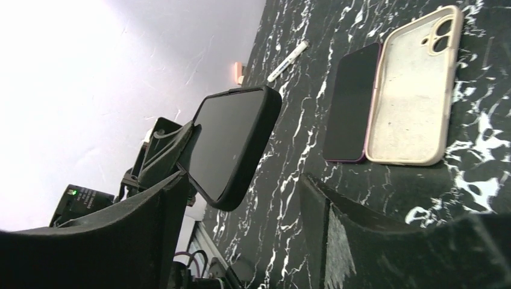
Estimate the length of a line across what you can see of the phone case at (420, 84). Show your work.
Real size ≈ 7.9 cm
Endpoints: (375, 78), (452, 89)
Apparent size = √((452 − 375)² + (89 − 78)²) = 78 px
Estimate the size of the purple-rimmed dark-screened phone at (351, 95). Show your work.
Real size ≈ 14.6 cm
Endpoints: (342, 162), (358, 50)
Apparent size = √((358 − 342)² + (162 − 50)²) = 113 px
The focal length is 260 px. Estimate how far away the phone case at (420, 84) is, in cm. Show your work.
Distance from the camera = focal length × real size ÷ apparent size = 260 × 7.9 ÷ 78 = 26.3 cm
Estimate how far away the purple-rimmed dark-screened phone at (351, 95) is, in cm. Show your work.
Distance from the camera = focal length × real size ÷ apparent size = 260 × 14.6 ÷ 113 = 33.6 cm
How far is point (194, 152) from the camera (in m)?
0.215
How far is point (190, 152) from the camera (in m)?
0.229
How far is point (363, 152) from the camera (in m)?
0.283
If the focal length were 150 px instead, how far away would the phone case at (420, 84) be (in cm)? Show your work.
Distance from the camera = focal length × real size ÷ apparent size = 150 × 7.9 ÷ 78 = 15.2 cm
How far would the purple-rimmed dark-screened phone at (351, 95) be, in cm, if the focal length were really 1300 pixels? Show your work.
Distance from the camera = focal length × real size ÷ apparent size = 1300 × 14.6 ÷ 113 = 168.0 cm
